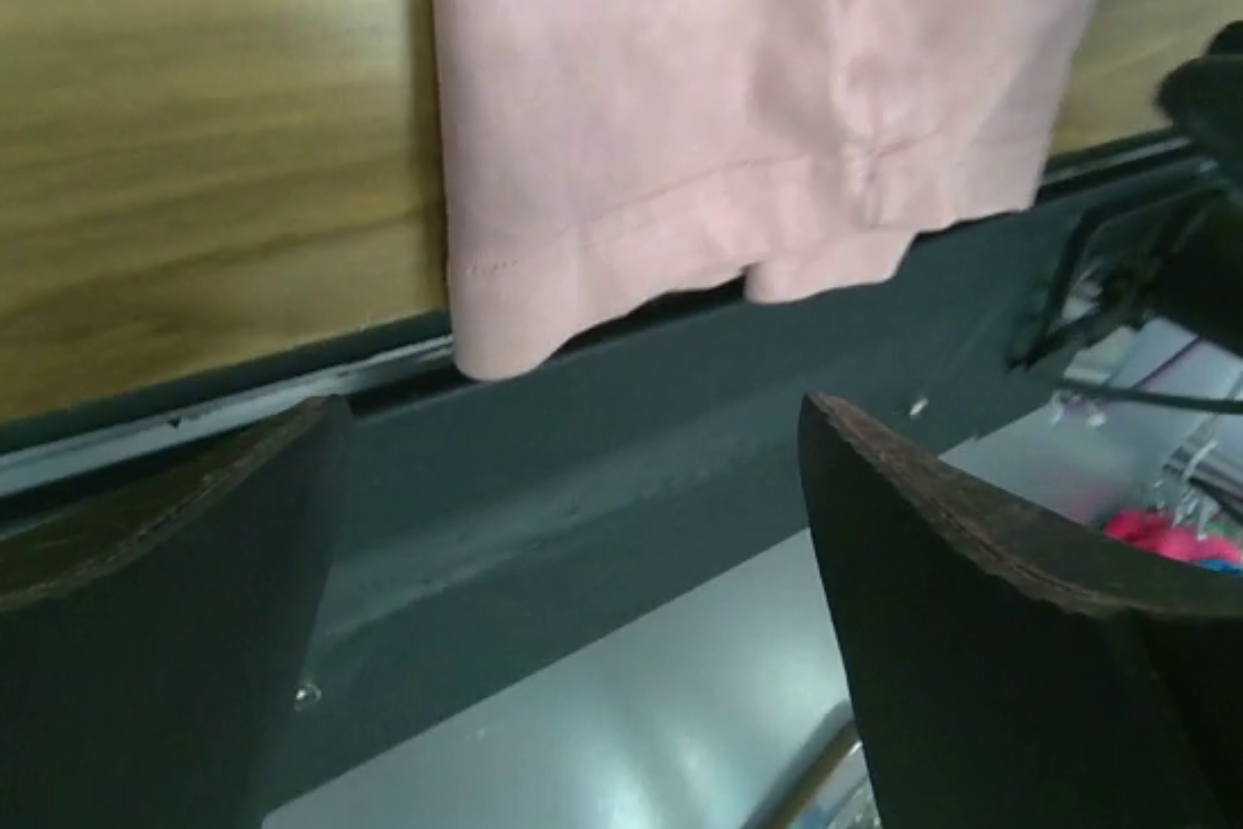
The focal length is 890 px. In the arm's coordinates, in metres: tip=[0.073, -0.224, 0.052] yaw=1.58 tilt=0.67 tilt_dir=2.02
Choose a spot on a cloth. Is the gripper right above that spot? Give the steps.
Cloth: pixel (766, 10)
Spot straight below the gripper: (459, 303)
Error right in the image: about 0.076 m
Error up in the image: about 0.044 m
Image right, in the arm's axes = (cos(yaw), sin(yaw)) = (cos(1.58), sin(1.58)) = (-0.009, 1.000)
Image up, in the arm's axes = (-sin(yaw), cos(yaw)) = (-1.000, -0.009)
Move = error right * image right + error up * image up = 0.076 * (-0.009, 1.000) + 0.044 * (-1.000, -0.009) = (-0.045, 0.076) m
New position = tip + move = (0.073, -0.224) + (-0.045, 0.076) = (0.028, -0.148) m
Length of the move = sqrt((-0.045)^2 + 0.076^2) = 0.088 m
Lined up (within 0.02 m)? 0.088 >= 0.02, so no
